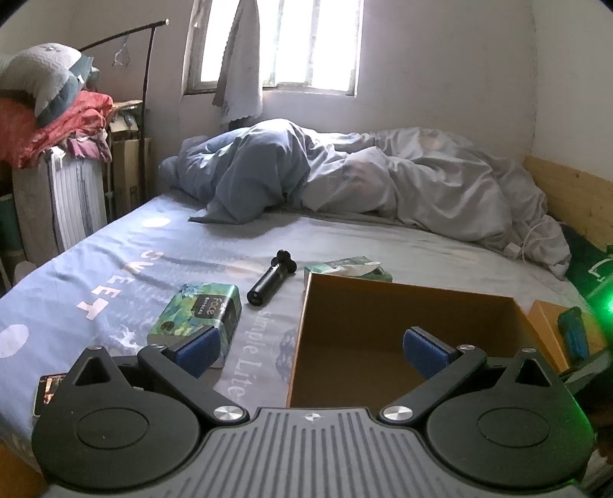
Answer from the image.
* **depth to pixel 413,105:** 1.22 metres
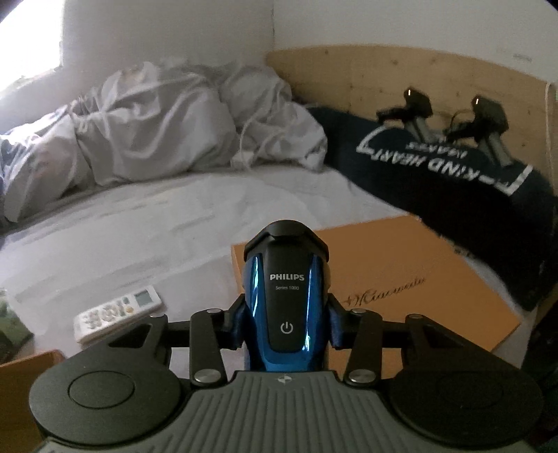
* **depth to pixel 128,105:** 0.62 metres
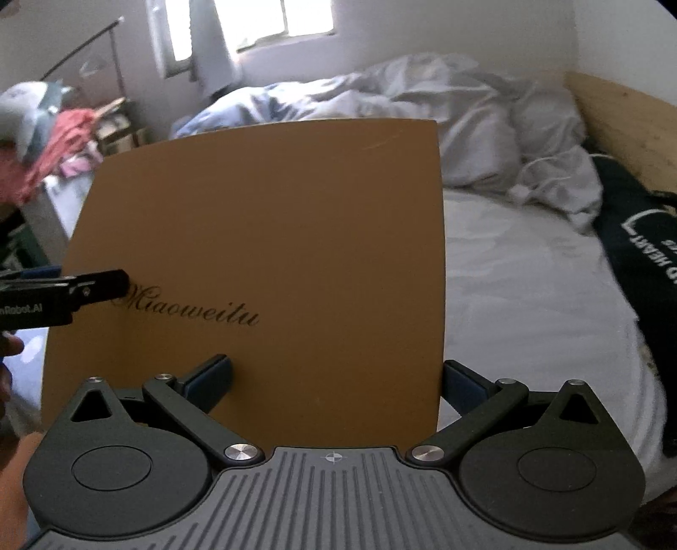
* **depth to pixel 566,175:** 0.69 metres
